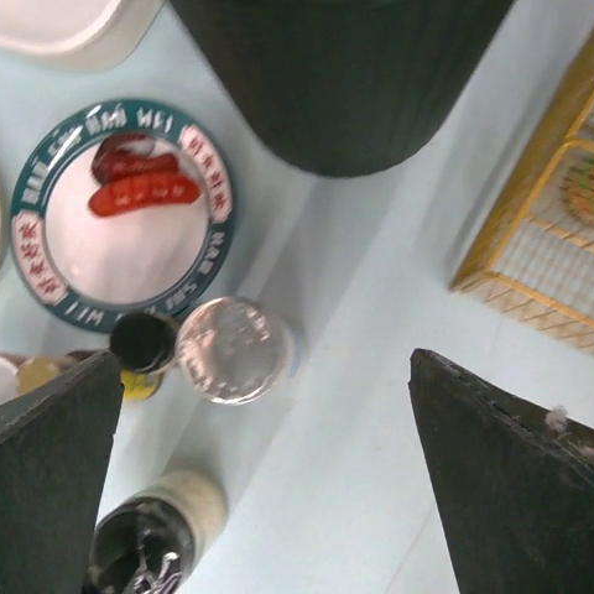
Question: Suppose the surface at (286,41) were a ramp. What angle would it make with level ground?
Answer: 83 deg

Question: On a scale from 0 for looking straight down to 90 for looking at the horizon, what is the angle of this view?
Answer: 9 deg

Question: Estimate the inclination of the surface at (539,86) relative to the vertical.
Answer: 90 deg

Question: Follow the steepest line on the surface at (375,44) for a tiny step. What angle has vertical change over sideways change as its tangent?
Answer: 83 deg

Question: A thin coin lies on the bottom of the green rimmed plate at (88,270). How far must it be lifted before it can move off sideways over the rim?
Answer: 0.016 m

